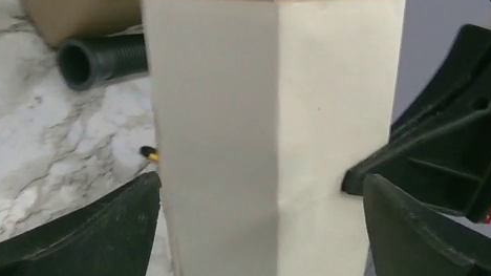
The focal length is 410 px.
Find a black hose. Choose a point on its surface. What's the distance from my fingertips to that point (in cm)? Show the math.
Where the fingertips would meet: at (260, 183), depth ≈ 14.9 cm
Black hose: at (90, 62), depth ≈ 41.0 cm
Ahead = object depth − fingertip depth = 41.0 − 14.9 = 26.1 cm
Right of the fingertips ≈ -18.3 cm
Down from the fingertips ≈ -8.8 cm
Straight-line distance = √(ahead² + right² + down²) = √(26.1² + (-18.3)² + (-8.8)²) = 33.1 cm
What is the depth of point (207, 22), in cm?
15.9
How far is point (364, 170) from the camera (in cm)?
20.3
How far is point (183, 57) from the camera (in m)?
0.17
